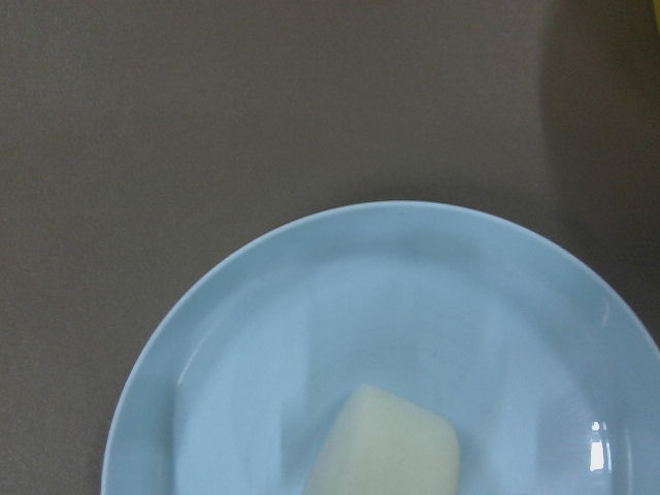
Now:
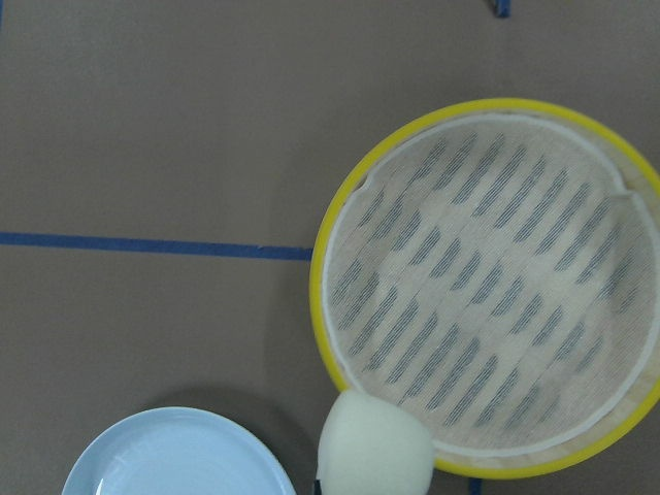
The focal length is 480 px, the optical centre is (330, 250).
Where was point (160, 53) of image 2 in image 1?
out of view
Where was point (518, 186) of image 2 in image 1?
out of view
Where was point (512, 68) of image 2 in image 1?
out of view
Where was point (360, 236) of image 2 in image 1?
out of view
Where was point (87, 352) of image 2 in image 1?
[150, 117]
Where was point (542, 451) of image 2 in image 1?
out of view
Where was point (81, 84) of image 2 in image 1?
out of view
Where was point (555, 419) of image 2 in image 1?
out of view
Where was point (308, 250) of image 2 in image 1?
out of view
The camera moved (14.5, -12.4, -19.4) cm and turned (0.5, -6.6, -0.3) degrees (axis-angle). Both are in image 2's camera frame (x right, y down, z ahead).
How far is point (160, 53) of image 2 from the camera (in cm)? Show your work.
In image 1: out of view, so can't triangulate
Depth ≈ 37.1 cm
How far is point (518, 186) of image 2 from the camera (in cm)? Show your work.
In image 1: out of view, so can't triangulate
Depth ≈ 31.7 cm
